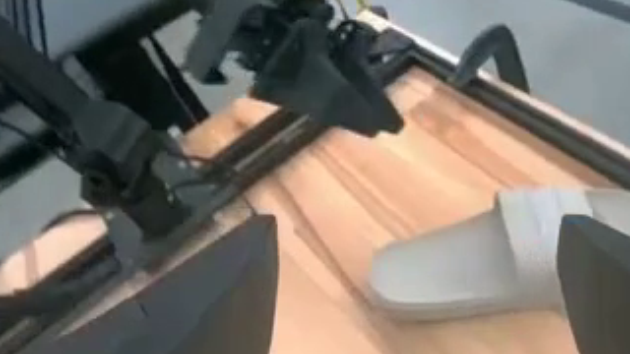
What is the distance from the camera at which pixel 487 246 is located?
57.1cm

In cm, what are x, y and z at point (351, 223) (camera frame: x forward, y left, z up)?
(68.2, -4.0, -4.8)

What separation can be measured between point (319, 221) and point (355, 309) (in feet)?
0.411

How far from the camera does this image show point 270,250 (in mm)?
98

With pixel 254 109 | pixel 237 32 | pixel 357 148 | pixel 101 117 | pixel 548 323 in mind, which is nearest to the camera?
pixel 237 32

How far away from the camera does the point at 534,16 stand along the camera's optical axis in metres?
2.231

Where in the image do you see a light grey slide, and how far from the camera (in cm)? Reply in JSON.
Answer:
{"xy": [520, 256], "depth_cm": 50.6}

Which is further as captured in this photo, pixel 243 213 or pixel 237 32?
pixel 243 213

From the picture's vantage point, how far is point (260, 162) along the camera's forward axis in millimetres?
793

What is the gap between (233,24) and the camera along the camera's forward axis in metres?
0.342

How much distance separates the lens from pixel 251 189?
2.576ft

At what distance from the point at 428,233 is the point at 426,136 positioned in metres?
0.150

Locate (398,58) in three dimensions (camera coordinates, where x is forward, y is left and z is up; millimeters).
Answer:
(819, -109, 155)

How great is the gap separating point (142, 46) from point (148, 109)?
10.0cm

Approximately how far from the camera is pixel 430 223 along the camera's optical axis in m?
0.638

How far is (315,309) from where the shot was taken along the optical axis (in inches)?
17.18

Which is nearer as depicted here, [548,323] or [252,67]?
[252,67]

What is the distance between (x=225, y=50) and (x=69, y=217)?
0.637m
